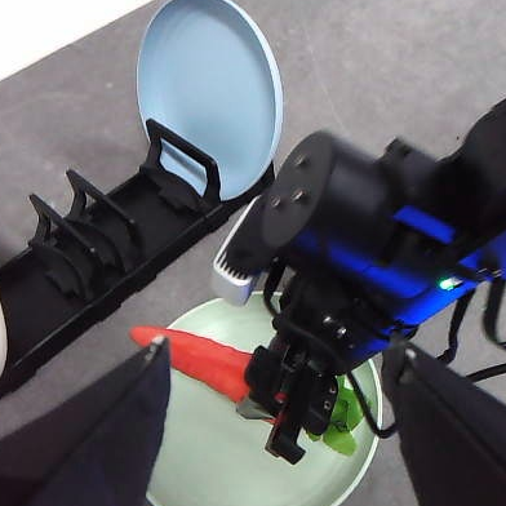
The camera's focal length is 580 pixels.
Check the wrist cam and decide if the hand goes up or down to aim at the plate at (220,488). -> Down.
What's the approach-axis offset to the plate at (220,488) from the fingertips? No need to be exact. -> About 9 inches.
Looking at the gripper, is the plate at (220,488) off to its left or its right? -> Left.
